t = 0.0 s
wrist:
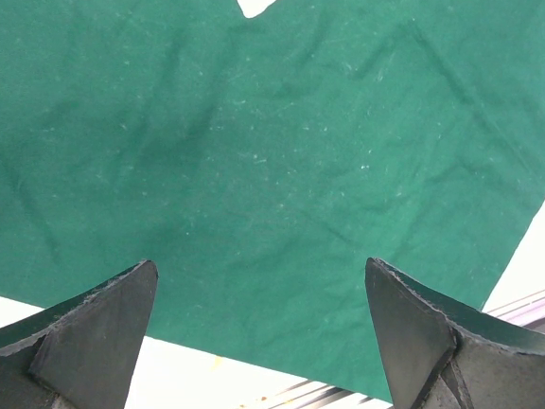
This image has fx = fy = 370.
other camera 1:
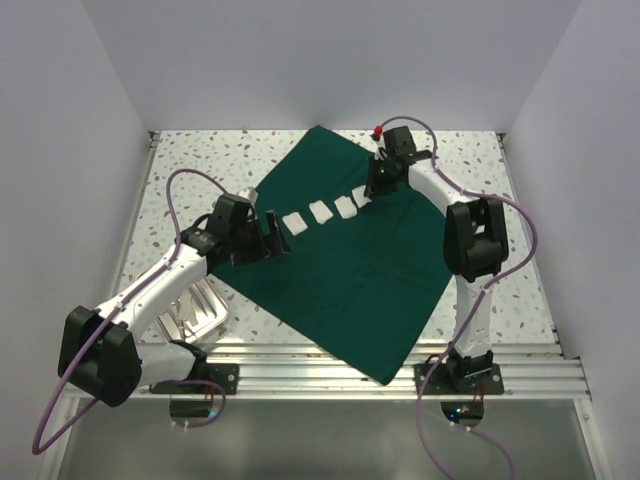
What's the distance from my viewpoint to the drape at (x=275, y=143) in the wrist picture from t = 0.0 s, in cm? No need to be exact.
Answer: 26 centimeters
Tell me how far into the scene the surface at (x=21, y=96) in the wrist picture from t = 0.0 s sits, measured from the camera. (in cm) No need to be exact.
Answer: 19 centimeters
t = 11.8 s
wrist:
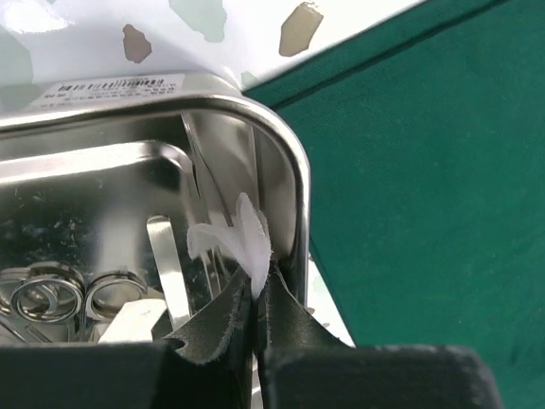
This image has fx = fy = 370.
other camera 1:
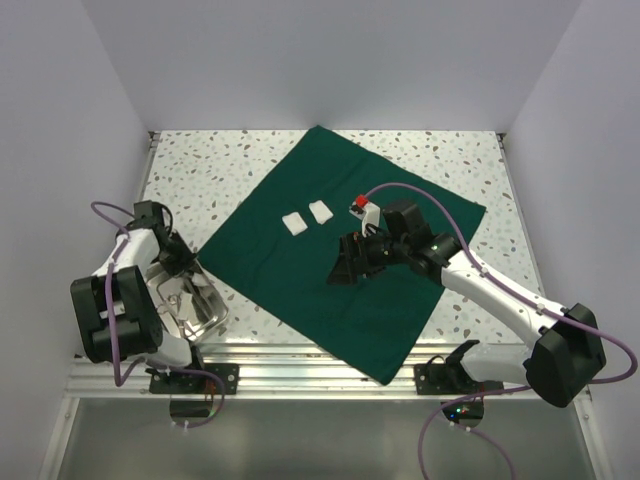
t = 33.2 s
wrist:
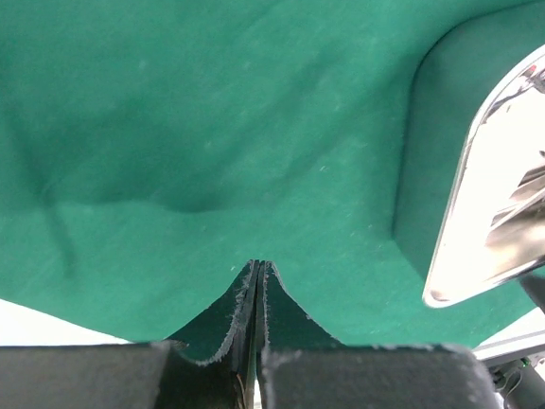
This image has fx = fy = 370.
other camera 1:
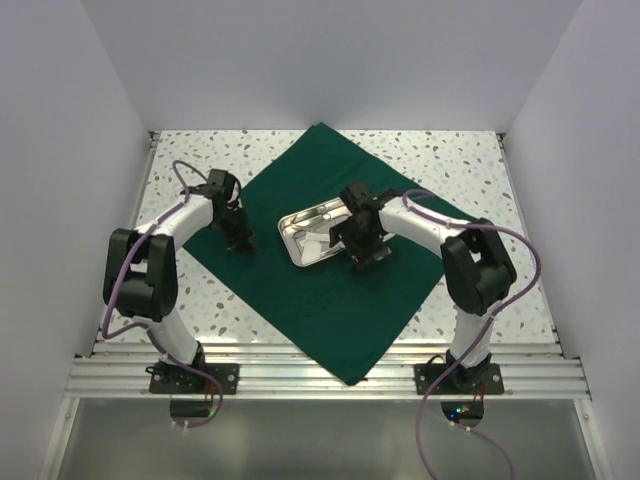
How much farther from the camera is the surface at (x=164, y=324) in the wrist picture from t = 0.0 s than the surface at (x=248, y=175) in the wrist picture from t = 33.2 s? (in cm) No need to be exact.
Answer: 9 centimeters
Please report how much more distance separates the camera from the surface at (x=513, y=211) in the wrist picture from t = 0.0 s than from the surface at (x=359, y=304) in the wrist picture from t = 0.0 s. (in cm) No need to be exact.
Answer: 7 centimeters
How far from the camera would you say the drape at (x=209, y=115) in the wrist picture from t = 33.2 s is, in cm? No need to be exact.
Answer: 14 centimeters
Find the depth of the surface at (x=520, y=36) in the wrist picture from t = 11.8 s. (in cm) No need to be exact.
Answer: 14 centimeters
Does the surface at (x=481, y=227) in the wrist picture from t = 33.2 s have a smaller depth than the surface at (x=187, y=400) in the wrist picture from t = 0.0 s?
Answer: yes
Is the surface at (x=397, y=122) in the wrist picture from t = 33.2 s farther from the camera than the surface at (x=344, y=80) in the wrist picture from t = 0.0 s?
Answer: no
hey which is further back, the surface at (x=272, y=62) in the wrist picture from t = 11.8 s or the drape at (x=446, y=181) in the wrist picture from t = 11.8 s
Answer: the drape at (x=446, y=181) in the wrist picture from t = 11.8 s
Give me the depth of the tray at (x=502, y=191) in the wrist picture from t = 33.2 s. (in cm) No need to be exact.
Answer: 23 centimeters
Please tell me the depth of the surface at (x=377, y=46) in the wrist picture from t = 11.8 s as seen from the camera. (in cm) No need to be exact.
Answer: 13 centimeters
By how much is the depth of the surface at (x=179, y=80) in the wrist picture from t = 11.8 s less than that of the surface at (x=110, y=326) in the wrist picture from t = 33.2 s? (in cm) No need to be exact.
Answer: 10 centimeters
